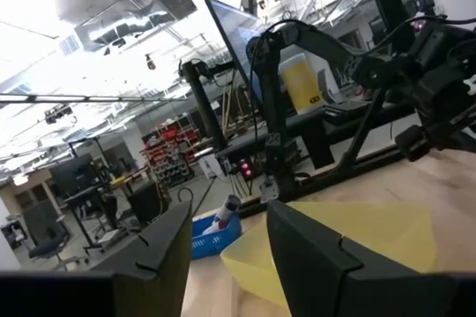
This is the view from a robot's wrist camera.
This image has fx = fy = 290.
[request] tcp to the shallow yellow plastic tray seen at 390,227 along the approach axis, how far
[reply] around 25.2 cm
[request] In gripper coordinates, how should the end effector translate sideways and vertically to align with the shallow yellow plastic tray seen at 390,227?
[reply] right: 25.3 cm and down: 17.2 cm
